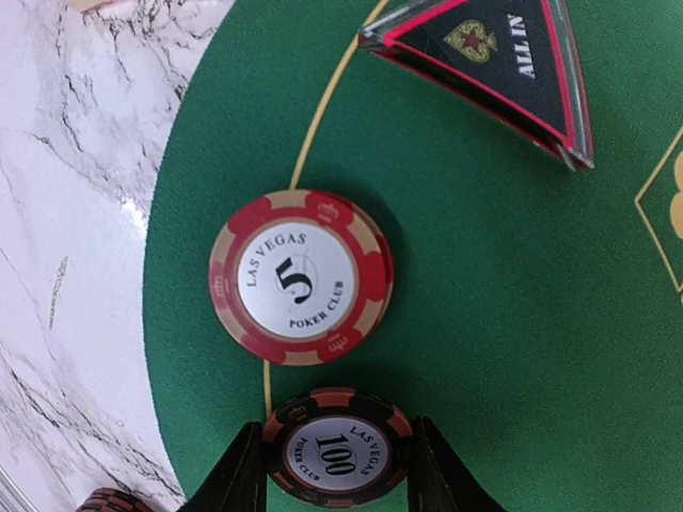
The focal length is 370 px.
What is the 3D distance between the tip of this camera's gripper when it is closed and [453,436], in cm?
3.5

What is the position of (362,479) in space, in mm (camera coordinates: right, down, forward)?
(8, 59, 84)

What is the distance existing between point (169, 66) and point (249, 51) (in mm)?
25

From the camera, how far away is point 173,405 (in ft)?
0.325

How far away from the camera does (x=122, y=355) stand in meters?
0.100

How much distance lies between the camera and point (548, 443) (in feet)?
0.321

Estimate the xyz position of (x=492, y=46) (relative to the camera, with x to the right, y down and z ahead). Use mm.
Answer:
(42, -55, 80)

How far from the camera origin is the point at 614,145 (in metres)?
0.086

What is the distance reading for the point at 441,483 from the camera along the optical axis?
0.206 feet

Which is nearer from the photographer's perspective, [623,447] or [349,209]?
[349,209]

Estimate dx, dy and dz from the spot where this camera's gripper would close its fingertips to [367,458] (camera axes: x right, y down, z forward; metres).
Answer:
(0.008, 0.000, -0.011)

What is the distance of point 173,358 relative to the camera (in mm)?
97

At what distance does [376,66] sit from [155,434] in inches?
5.14

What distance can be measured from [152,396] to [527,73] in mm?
145

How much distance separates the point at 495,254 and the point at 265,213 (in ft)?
0.196

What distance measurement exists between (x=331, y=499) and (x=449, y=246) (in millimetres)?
75

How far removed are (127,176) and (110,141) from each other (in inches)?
0.52

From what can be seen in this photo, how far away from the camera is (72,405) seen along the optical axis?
0.103m

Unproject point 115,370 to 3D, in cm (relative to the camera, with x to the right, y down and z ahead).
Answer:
(-7.0, 3.8, 10.0)

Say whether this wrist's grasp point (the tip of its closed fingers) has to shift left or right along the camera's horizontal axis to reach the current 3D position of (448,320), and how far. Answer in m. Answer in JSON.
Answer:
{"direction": "right", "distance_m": 0.030}

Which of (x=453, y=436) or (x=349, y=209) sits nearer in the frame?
(x=349, y=209)

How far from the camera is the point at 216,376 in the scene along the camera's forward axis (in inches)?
3.82

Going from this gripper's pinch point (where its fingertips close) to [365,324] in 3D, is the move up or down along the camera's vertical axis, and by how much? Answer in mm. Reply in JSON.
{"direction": "up", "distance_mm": 36}

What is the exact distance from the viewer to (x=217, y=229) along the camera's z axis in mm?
92
